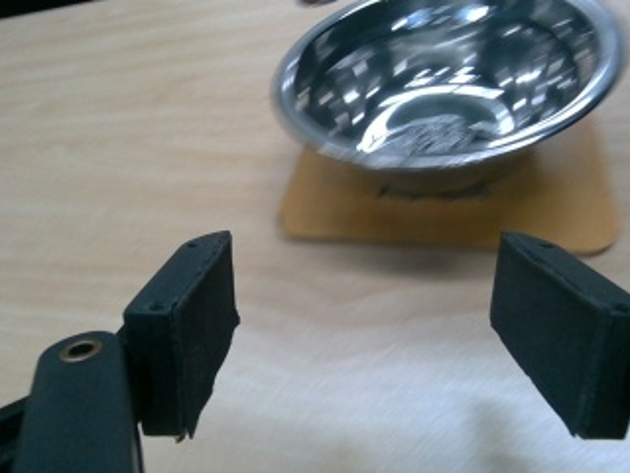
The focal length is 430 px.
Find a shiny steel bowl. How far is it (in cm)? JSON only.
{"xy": [424, 85], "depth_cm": 21.6}
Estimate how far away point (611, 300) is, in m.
0.07
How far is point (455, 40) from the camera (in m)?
0.21
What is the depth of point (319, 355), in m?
0.16
